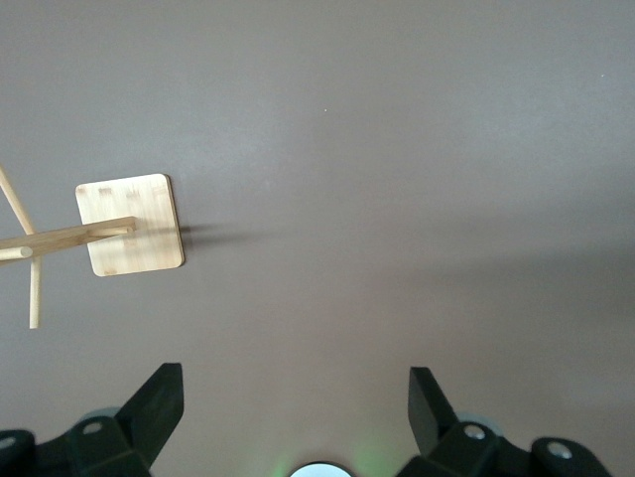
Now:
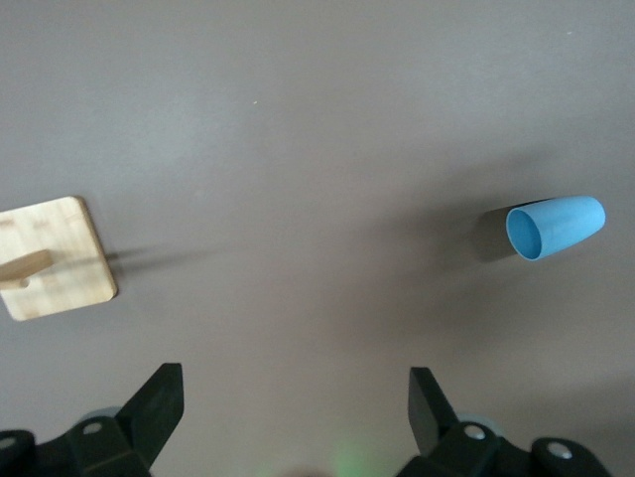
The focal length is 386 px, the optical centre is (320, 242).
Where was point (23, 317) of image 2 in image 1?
[103, 273]
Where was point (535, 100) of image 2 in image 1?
[568, 130]
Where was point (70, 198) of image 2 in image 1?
[160, 175]
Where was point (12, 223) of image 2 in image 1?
[110, 191]
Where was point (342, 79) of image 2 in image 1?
[401, 97]
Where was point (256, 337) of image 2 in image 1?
[298, 316]
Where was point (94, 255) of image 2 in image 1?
[171, 226]
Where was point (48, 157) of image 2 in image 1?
[148, 139]
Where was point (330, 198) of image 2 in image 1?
[379, 198]
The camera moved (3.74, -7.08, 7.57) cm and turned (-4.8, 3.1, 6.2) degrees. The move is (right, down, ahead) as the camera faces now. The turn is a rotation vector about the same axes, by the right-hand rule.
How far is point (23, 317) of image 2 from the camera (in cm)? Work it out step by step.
In image 1: (103, 273)
Lens distortion: small
Without the rotation = (103, 273) rotated by (4.8, -3.1, -6.2) degrees = (79, 266)
Shift in x = 79 - 23 = 56 px
Pixels from centre = 79 - 320 = -241 px
Depth = (focal length * move right - pixels from centre * move ahead) / shift = (386 * 3.74 - (-241) * 7.57) / 56 = (1443.64 - (-1824.37)) / 56 = 3268.01 / 56 = 58.4 cm
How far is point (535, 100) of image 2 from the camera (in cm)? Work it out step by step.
In image 1: (568, 130)
Lens distortion: small
Without the rotation = (568, 130) rotated by (4.8, -3.1, -6.2) degrees = (531, 73)
Shift in y = 73 - 100 = -27 px
Pixels from centre = 73 - 242 = -169 px
Depth = (focal length * move down - pixels from centre * move ahead) / shift = (386 * (-7.08) - (-169) * 7.57) / (-27) = (-2732.88 - (-1279.33)) / (-27) = -1453.55 / (-27) = 53.8 cm
